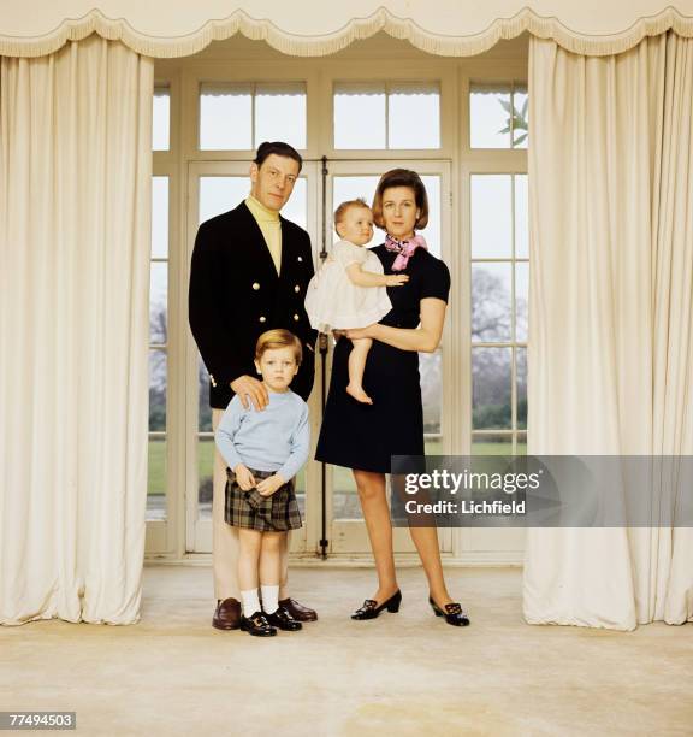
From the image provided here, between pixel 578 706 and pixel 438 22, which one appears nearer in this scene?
pixel 578 706

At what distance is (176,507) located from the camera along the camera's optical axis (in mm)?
4410

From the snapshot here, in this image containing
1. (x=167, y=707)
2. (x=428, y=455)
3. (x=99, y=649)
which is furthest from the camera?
(x=428, y=455)

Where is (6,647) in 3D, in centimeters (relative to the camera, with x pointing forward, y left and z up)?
(292, 114, -93)

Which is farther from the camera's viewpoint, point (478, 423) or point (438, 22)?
point (478, 423)

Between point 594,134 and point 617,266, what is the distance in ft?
1.66

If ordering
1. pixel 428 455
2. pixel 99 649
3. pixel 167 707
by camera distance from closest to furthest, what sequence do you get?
1. pixel 167 707
2. pixel 99 649
3. pixel 428 455

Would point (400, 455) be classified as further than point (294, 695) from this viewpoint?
Yes

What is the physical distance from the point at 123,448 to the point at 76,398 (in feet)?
0.87

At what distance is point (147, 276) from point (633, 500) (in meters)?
2.02

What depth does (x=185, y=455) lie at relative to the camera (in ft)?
14.5

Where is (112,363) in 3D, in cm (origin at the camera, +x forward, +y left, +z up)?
(327, 88, 2)

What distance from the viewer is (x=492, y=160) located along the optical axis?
4469mm

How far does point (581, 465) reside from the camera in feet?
10.6

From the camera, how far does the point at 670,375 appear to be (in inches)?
129

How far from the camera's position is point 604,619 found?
3176mm

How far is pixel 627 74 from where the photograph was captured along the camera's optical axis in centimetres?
331

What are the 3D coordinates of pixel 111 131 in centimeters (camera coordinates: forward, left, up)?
(331, 89, 90)

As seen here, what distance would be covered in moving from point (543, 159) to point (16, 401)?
218 centimetres

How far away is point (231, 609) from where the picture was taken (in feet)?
10.5

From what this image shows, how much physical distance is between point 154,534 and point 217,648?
160cm

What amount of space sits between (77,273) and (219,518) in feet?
3.51

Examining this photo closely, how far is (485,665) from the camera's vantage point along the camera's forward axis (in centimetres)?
275
